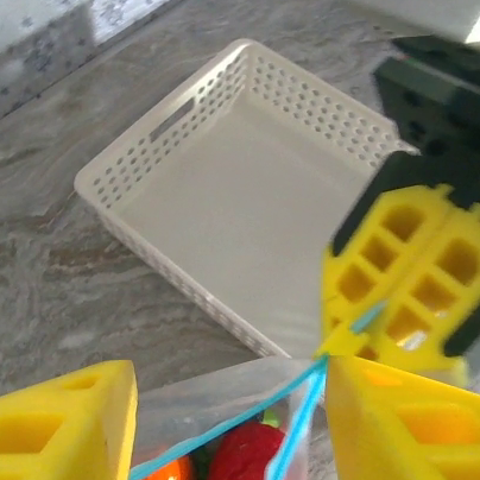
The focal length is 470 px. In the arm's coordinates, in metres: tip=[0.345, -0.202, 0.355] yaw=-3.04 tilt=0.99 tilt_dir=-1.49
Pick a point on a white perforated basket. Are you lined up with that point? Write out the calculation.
White perforated basket: at (233, 181)
Going straight down, the gripper lands at: (219, 457)
Error right in the image: about 0.015 m
Error up in the image: about 0.272 m
Image right, in the arm's axes = (cos(yaw), sin(yaw)) = (cos(-3.04), sin(-3.04)) = (-0.995, -0.101)
Image up, in the arm's axes = (-sin(yaw), cos(yaw)) = (0.101, -0.995)
Move = error right * image right + error up * image up = 0.015 * (-0.995, -0.101) + 0.272 * (0.101, -0.995) = (0.013, -0.272) m
Target = tip + move = (0.345, -0.202) + (0.013, -0.272) = (0.358, -0.474) m
Length of the move = sqrt(0.013^2 + (-0.272)^2) = 0.272 m
Lined up (within 0.02 m)? 0.272 >= 0.02, so no
